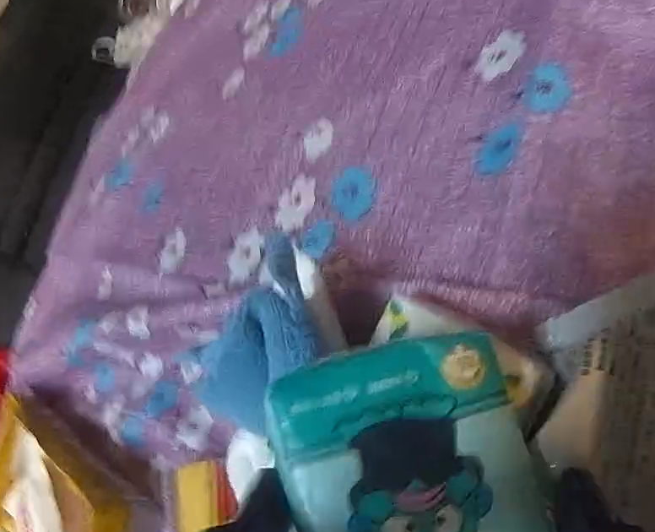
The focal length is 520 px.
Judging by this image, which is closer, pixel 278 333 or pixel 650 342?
pixel 650 342

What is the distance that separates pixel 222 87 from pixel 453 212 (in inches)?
8.24

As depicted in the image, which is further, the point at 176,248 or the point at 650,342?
the point at 176,248

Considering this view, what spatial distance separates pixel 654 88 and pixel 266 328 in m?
0.157

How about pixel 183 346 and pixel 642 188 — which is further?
pixel 183 346

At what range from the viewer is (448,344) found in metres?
0.109

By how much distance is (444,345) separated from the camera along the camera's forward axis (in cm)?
10.9

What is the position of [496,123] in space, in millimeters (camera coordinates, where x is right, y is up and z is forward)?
(63, 57, 189)

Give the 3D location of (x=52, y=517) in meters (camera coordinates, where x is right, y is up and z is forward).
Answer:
(-0.150, -0.121, 0.220)

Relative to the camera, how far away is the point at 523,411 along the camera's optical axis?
122 mm

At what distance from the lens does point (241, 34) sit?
1.129 ft

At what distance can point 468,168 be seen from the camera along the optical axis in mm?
191

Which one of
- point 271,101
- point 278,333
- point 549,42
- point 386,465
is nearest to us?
point 386,465

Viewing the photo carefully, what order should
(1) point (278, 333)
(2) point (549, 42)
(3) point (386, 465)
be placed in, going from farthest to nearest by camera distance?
1. (2) point (549, 42)
2. (1) point (278, 333)
3. (3) point (386, 465)

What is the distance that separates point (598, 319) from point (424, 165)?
0.330 ft

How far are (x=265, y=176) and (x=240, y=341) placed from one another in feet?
0.463

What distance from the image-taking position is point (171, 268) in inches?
11.22

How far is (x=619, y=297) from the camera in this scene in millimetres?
126

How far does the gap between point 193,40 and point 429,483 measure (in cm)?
39.0

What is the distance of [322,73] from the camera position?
269 mm

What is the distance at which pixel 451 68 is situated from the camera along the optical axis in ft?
0.707

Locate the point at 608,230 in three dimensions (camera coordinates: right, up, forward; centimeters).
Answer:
(8.8, 1.3, 14.8)

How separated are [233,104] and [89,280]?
0.506 ft
